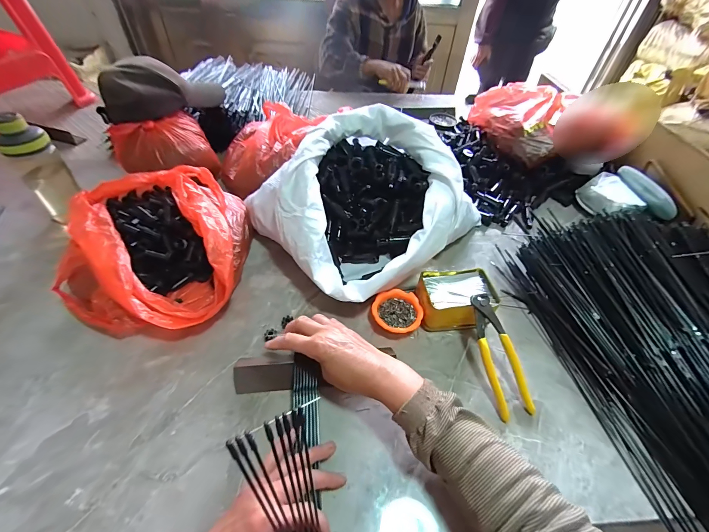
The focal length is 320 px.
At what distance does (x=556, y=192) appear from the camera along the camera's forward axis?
2.577 feet

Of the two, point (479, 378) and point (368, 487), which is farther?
point (479, 378)

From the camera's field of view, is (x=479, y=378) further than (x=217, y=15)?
No

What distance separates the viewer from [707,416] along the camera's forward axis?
386 mm

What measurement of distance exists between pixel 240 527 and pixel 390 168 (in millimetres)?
536

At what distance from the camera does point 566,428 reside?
16.31 inches

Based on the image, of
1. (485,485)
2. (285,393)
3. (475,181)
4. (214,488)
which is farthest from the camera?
(475,181)

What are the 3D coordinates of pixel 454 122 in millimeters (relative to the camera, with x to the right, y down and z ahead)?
(324, -464, 1033)

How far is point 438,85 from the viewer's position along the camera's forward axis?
2098 millimetres

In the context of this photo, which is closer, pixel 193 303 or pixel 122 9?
pixel 193 303

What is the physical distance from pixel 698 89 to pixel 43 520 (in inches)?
109.16

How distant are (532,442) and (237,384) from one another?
0.385 m

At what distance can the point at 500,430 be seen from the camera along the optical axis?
1.340ft

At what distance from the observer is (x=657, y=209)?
681 millimetres

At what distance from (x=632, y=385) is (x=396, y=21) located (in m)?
1.525

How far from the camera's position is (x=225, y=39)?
1895mm

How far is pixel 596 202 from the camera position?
0.710m

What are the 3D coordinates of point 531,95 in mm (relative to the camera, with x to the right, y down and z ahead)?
(483, -464, 867)

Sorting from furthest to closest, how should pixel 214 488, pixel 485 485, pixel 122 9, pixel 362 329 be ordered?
1. pixel 122 9
2. pixel 362 329
3. pixel 214 488
4. pixel 485 485

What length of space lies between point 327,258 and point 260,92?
758mm

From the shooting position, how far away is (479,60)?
2.109 m

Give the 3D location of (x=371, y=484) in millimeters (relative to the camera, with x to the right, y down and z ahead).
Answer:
(19, 248, 361)

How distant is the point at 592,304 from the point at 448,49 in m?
2.065
